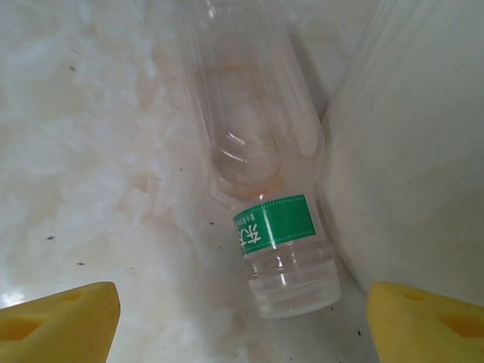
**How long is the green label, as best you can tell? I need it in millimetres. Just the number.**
34

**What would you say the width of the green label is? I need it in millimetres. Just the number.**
18

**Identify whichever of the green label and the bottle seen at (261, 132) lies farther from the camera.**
bottle

